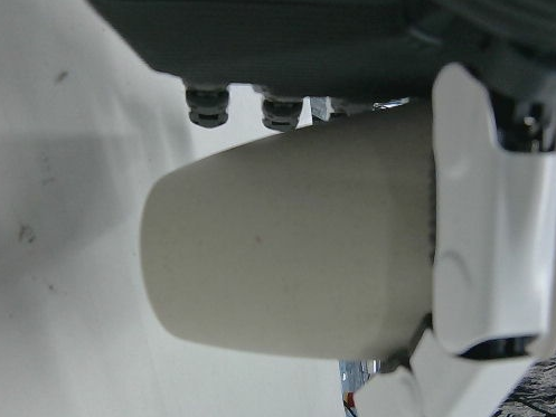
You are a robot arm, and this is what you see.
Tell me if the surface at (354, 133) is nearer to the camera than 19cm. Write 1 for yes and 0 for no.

1

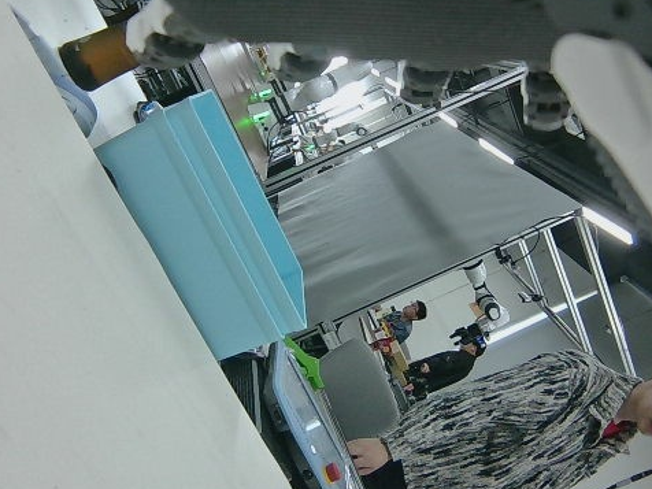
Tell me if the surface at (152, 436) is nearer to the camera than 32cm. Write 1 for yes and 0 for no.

0

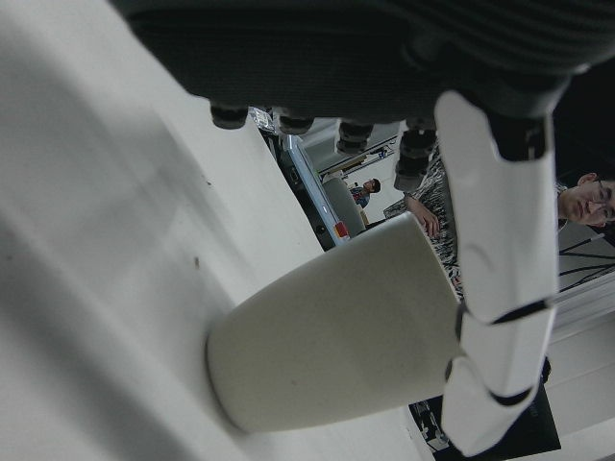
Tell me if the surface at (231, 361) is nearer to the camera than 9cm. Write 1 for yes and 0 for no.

0

